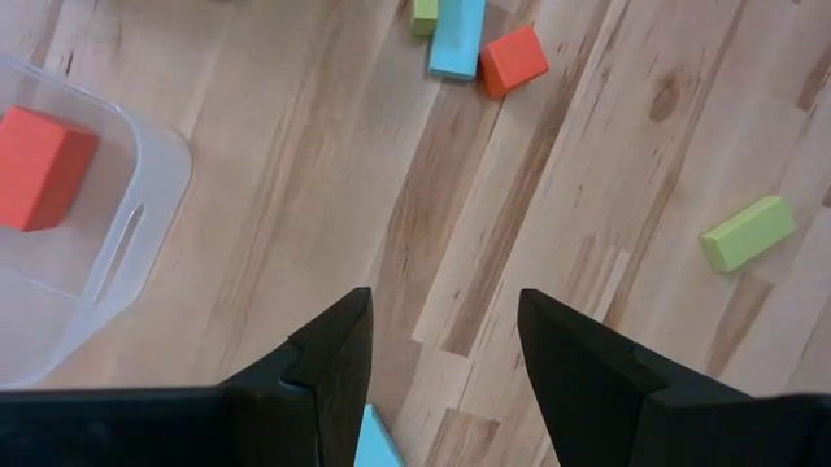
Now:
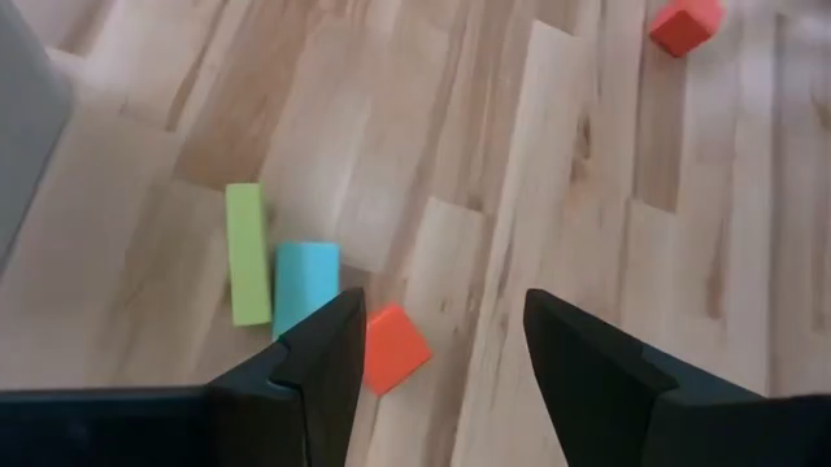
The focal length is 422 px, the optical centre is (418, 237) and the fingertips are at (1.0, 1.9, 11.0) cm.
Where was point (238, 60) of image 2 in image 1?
out of view
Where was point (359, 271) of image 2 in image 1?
[498, 11]
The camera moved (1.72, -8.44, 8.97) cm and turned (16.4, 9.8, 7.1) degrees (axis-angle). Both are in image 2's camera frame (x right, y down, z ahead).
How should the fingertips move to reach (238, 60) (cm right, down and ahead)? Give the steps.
In image 1: out of view, so can't triangulate
Depth ≈ 22.2 cm
Right of the camera ≈ -9.6 cm
Down from the camera ≈ -9.4 cm
From the fingertips = (right, down, depth) − fingertips = (-9.6, -9.4, 22.2) − (1.0, 1.9, 11.0) = (-10.6, -11.3, 11.2) cm
Would closing now pinch that exact spot? no
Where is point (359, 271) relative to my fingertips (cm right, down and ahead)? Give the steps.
In image 1: (498, 11)
Lens distortion: small
Corrected for the turn = (498, 11) rotated by (-16.4, -9.8, -7.1) degrees = (402, 148)
Disparity in y = 148 − 271 = -123 px
Pixels from centre = 148 − 237 = -89 px
Depth = (focal length × move down − pixels from centre × move ahead) ÷ disparity = (422 × (-8.44) − (-89) × 8.97) ÷ (-123) = (-3561.68 − (-798.33)) ÷ (-123) = -2763.35 ÷ (-123) = 22.5 cm
Right of the camera = (x − centre x) × depth ÷ focal length = (359 − 418) × 22.5 ÷ 422 = -3.1 cm
Down from the camera = (y − centre y) × depth ÷ focal length = (271 − 237) × 22.5 ÷ 422 = 1.8 cm
From the fingertips = (right, down, depth) − fingertips = (-3.1, 1.8, 22.5) − (1.0, 1.9, 11.0) = (-4.1, -0.1, 11.5) cm
Would closing now pinch that exact spot? no
